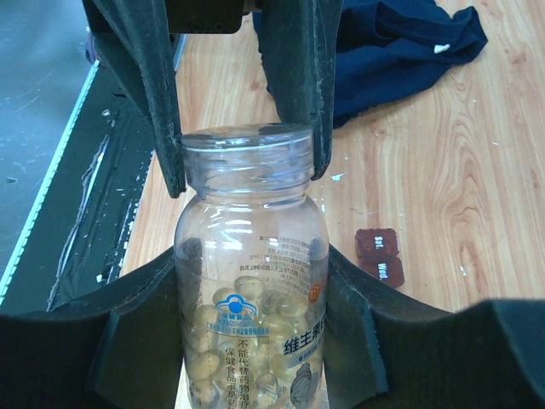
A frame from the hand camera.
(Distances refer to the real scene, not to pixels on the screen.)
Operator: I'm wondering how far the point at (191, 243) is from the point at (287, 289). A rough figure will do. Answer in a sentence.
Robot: Measured point to point, the point at (287, 289) and the point at (191, 243) are 31 millimetres apart.
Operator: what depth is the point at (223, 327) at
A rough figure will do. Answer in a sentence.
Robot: From the lens, the point at (223, 327) is about 93 millimetres away.
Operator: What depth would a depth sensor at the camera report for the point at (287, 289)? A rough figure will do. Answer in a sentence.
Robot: The point at (287, 289) appears at a camera distance of 92 millimetres.
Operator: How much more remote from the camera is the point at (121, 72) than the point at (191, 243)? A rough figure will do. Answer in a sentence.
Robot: From the camera, the point at (121, 72) is more distant than the point at (191, 243) by 26 millimetres.
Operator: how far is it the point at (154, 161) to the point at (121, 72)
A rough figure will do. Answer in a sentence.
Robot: The vector from the point at (154, 161) to the point at (121, 72) has a length of 298 millimetres.
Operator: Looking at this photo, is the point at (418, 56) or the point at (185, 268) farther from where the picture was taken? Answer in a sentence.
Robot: Out of the point at (418, 56) and the point at (185, 268), the one further from the camera is the point at (418, 56).
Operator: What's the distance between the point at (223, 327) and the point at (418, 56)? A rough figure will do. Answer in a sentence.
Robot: The real-world distance between the point at (223, 327) and the point at (418, 56) is approximately 406 millimetres.
